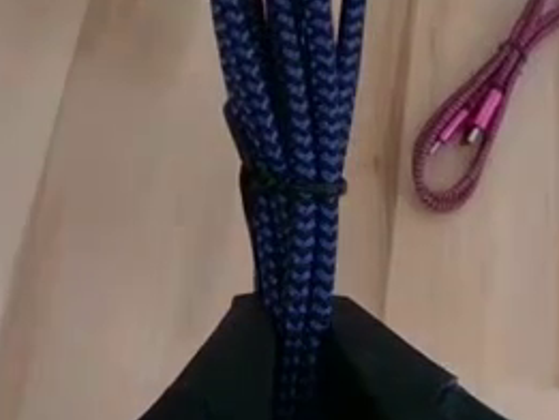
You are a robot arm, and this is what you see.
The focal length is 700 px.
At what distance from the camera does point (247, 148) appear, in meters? The camera is 0.097 m from point (247, 148).
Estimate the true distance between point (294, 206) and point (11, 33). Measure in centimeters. I get 22.3 cm.
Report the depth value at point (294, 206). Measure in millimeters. Roughly 94 mm.
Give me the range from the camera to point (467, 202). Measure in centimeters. It's 28.8 cm away.
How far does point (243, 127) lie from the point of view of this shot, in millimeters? Depth: 96 mm.
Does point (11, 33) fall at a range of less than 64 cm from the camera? Yes
